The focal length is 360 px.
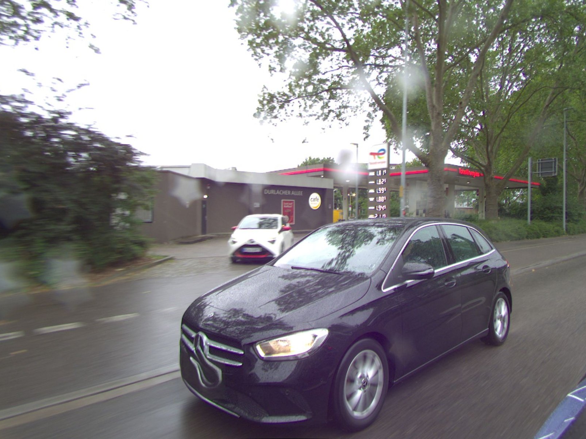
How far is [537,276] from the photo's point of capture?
9.97 meters

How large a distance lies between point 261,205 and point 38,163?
18.0 metres

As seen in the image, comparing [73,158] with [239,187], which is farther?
[239,187]

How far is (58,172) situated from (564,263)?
15404 mm

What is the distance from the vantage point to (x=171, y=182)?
56.9 ft

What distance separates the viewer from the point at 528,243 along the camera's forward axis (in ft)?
62.8

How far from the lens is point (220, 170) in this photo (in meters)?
23.6

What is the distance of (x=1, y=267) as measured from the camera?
21.1 ft

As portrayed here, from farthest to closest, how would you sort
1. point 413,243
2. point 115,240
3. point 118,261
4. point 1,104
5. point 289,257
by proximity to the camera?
point 118,261 → point 115,240 → point 1,104 → point 289,257 → point 413,243

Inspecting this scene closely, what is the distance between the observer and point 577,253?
1493 cm

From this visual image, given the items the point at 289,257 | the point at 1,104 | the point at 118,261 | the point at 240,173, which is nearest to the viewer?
the point at 289,257

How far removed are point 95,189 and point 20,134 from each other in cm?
202

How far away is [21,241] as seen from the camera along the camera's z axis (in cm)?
735

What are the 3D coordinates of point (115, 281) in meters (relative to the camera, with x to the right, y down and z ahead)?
(-3.73, 1.25, 7.59)

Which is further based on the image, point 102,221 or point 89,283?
point 102,221

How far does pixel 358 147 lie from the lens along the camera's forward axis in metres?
18.4

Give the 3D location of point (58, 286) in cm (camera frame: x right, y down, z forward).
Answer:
(-453, 124, 697)

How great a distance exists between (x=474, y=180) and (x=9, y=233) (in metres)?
40.9

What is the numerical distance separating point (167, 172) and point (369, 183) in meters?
9.33

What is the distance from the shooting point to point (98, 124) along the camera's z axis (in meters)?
8.29

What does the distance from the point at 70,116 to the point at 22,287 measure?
3.86 m

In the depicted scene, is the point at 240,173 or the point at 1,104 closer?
the point at 1,104

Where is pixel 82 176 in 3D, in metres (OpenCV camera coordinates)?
(-4.93, -0.97, 8.41)
